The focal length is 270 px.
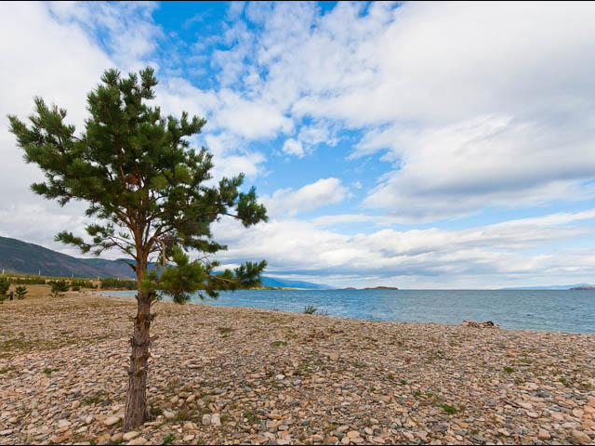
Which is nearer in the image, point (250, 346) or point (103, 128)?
point (103, 128)

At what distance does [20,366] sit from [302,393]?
11.5 metres

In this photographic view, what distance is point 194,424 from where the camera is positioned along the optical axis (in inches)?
243

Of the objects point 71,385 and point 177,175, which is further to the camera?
point 71,385

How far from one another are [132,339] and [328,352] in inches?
306

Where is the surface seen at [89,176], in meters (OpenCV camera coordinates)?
(-4.68, -1.05, 5.91)

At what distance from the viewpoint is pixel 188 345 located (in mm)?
12911

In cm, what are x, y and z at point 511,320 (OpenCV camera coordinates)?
(2536, 1157, 3259)

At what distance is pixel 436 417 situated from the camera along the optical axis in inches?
260

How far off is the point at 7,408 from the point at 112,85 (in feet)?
30.5

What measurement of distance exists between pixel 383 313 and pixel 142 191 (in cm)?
3862

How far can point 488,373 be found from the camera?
31.0ft

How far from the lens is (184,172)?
5.68m

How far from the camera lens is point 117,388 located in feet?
27.2

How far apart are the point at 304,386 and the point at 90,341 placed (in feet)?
41.9

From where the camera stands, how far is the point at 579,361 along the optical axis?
34.6 feet

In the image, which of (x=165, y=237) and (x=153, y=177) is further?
(x=165, y=237)

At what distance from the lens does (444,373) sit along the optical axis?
947cm

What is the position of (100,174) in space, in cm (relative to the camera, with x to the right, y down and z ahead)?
(-464, -114, 619)

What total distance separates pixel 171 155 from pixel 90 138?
164 centimetres

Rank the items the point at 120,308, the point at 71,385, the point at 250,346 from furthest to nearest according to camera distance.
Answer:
the point at 120,308, the point at 250,346, the point at 71,385

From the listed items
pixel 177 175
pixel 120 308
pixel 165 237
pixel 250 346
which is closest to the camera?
pixel 177 175

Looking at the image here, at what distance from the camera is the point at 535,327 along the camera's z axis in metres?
26.2
